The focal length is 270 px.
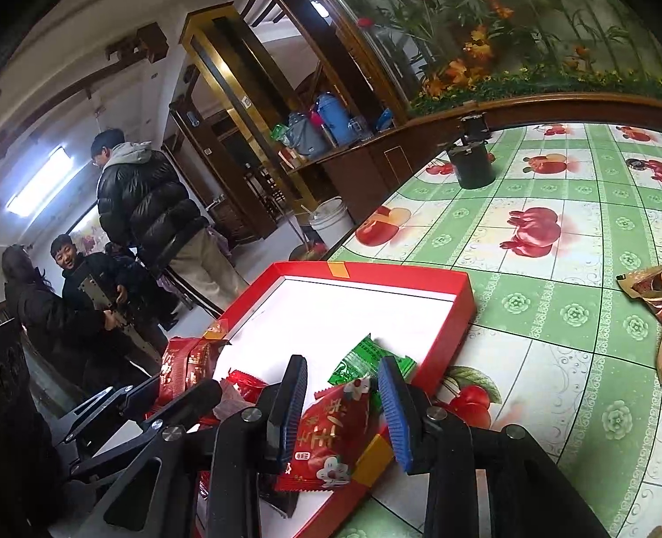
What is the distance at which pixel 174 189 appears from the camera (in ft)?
3.709

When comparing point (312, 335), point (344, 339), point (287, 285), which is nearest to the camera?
point (344, 339)

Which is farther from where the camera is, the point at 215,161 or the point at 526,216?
the point at 215,161

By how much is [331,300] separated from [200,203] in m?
5.310

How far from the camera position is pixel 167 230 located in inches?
42.90

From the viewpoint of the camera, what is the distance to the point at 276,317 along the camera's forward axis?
29.8 cm

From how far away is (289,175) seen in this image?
214.5cm

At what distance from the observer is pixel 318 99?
1.507 m

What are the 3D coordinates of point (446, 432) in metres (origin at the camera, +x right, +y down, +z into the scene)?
(0.030, 0.042, 0.057)

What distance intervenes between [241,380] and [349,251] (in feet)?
0.679

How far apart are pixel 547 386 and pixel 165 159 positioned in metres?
1.579

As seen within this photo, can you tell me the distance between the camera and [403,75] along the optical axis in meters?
1.147

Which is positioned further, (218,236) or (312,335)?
(218,236)

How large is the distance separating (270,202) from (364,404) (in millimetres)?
3962

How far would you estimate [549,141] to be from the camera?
1.101 ft

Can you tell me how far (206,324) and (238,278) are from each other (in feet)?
4.347

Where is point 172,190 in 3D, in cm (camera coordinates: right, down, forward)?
(-76.7, -39.5, 111.8)

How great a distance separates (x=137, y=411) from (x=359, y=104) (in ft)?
5.483

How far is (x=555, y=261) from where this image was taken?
0.168m

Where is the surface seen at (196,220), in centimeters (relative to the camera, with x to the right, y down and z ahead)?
(-68.5, -26.0, 124.8)

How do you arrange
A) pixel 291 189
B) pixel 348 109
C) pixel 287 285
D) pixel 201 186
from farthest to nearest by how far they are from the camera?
1. pixel 201 186
2. pixel 291 189
3. pixel 348 109
4. pixel 287 285

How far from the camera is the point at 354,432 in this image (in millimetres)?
114

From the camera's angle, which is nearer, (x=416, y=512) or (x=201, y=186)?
(x=416, y=512)
